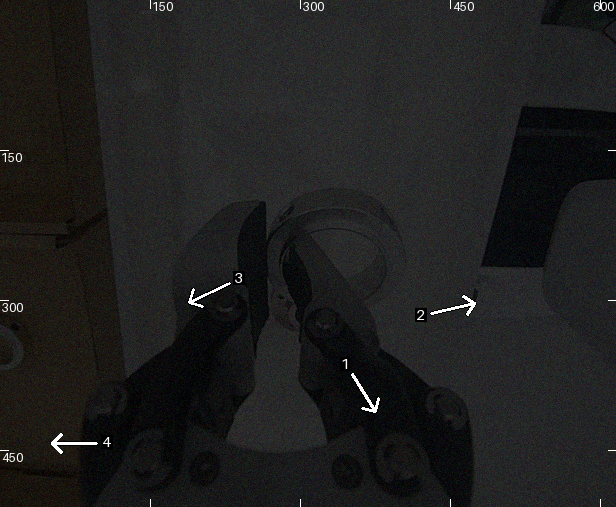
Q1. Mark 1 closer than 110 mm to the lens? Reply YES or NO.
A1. YES

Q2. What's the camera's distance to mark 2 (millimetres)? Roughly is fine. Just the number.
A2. 710

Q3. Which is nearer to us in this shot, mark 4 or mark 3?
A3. mark 3

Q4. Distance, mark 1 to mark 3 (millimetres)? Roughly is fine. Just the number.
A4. 51

